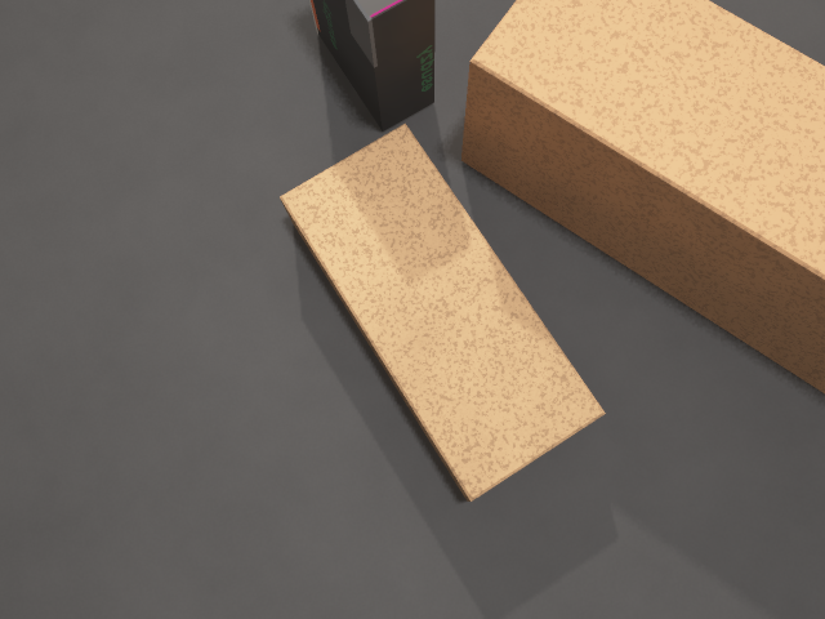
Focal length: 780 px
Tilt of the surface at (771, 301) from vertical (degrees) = 0 degrees
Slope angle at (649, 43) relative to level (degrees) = 0 degrees
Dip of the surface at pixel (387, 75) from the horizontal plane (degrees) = 90 degrees
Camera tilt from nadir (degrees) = 14 degrees
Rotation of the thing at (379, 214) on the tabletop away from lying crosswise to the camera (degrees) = 58 degrees
